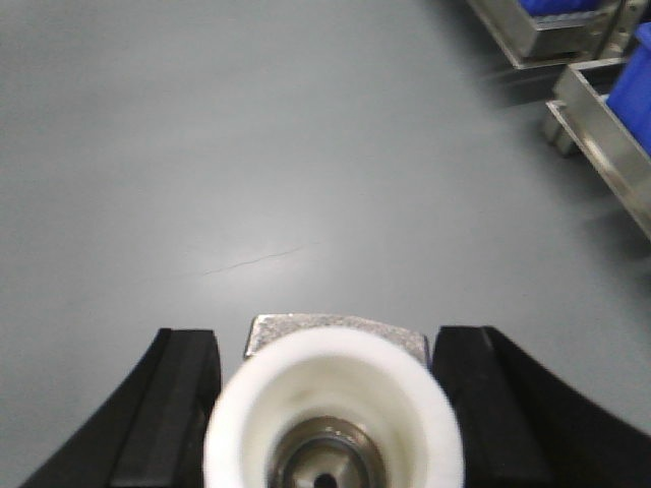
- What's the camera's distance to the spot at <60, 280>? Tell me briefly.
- Looks like 123.5 cm.
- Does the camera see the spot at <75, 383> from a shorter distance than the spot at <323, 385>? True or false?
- false
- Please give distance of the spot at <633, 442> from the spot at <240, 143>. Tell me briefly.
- I'd say 146.9 cm.
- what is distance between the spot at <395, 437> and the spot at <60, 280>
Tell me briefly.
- 131.5 cm or so.
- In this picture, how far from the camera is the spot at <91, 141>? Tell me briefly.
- The spot at <91, 141> sits about 148.0 cm away.
